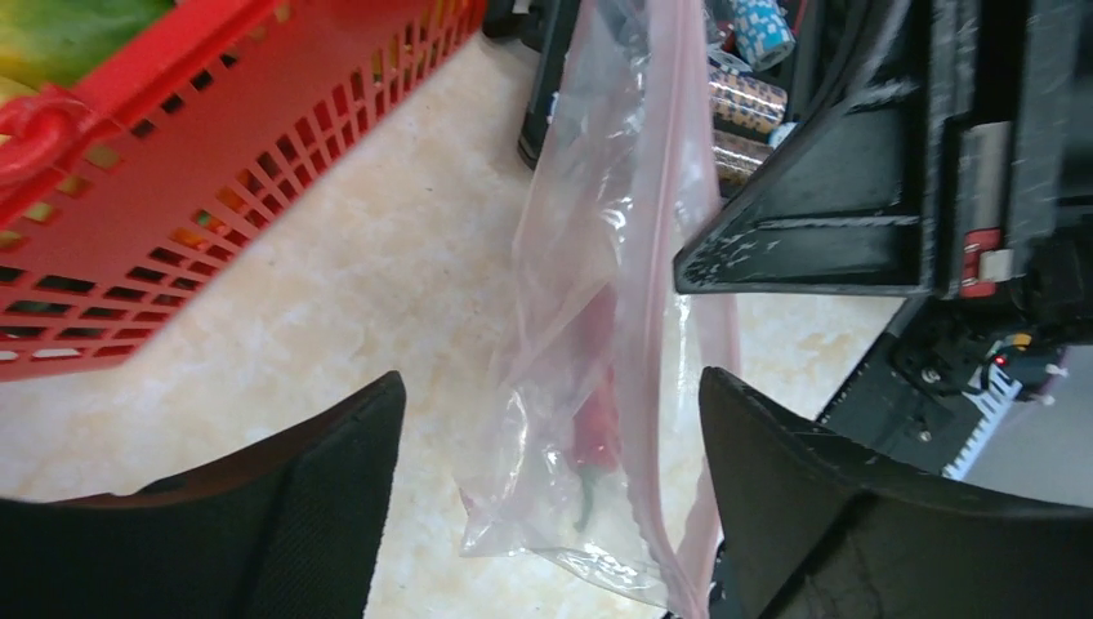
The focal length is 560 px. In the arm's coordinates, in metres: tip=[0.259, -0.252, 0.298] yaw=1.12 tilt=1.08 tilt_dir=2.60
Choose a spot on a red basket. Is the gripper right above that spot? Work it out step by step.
Red basket: at (161, 157)
Going straight down, the gripper lands at: (495, 409)
Gap right in the image: about -0.162 m
Gap up in the image: about 0.105 m
Image right, in the arm's axes = (cos(yaw), sin(yaw)) = (cos(1.12), sin(1.12)) = (0.436, 0.900)
Image up, in the arm's axes = (-sin(yaw), cos(yaw)) = (-0.900, 0.436)
Move = gap right * image right + gap up * image up = -0.162 * (0.436, 0.900) + 0.105 * (-0.900, 0.436) = (-0.165, -0.100) m
Goal = tip + move = (0.259, -0.252) + (-0.165, -0.100) = (0.094, -0.352) m
Length of the move = sqrt((-0.165)^2 + (-0.100)^2) = 0.193 m
Lined up (within 0.02 m)? 0.193 >= 0.02, so no
